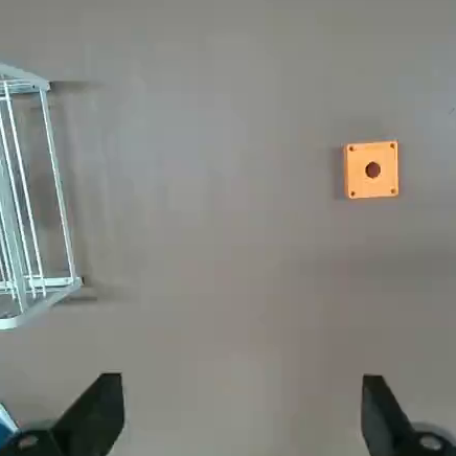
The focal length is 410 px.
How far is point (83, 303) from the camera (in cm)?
65.9
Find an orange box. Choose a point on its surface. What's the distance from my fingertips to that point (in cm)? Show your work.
Where the fingertips would meet: at (244, 381), depth ≈ 15.6 cm
Orange box: at (370, 162), depth ≈ 57.9 cm
Forward = object depth − fingertip depth = 57.9 − 15.6 = 42.3 cm
Right of the fingertips ≈ 15.7 cm
Down from the fingertips ≈ -17.5 cm
Total distance = √(forward² + right² + down²) = √(42.3² + 15.7² + (-17.5)²) = 48.4 cm
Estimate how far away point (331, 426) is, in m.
0.693
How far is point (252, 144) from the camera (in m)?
0.603
